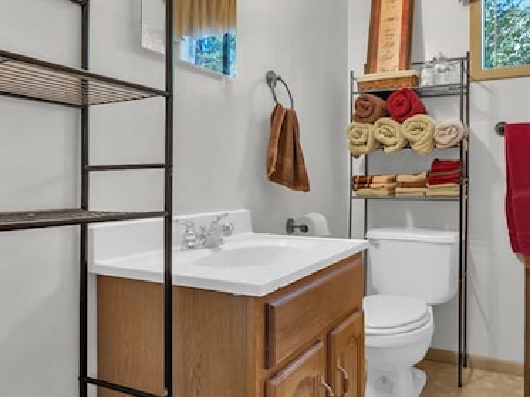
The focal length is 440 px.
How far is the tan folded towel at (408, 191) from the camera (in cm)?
227.1
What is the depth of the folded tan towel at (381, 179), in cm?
233.2
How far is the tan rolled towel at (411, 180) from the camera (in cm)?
227.0
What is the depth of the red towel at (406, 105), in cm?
228.1
